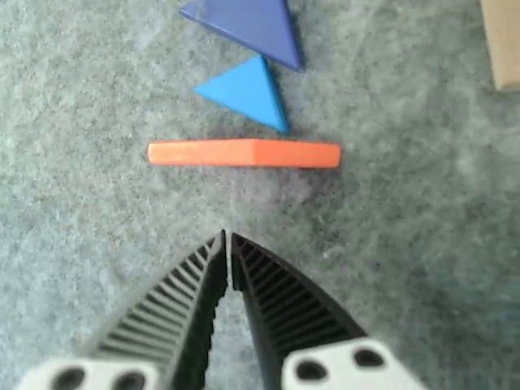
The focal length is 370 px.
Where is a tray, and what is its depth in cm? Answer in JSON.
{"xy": [504, 41], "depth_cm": 12.7}
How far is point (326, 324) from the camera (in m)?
0.089
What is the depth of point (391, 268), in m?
0.149
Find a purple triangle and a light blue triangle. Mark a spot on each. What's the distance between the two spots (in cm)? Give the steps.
Purple triangle: at (248, 22), depth ≈ 16.6 cm
Light blue triangle: at (244, 89), depth ≈ 16.6 cm
Offset in the image plane ≈ 3.1 cm
Depth offset = 16.6 - 16.6 = 0.0 cm
Total distance = √(offset in the image plane² + depth offset²) = √(3.1² + 0.0²) = 3.1 cm
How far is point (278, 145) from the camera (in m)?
0.139
